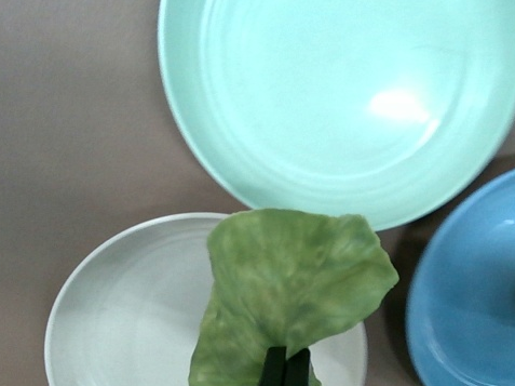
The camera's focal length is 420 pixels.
If an object sitting exactly at the photo's centre swapped places with the blue plate at (487, 358), which way would the blue plate at (487, 358) move, left or right?
Answer:
left
Cropping away the half of the image without the blue plate at (487, 358), which half would be kept, left or right?
Answer:
right
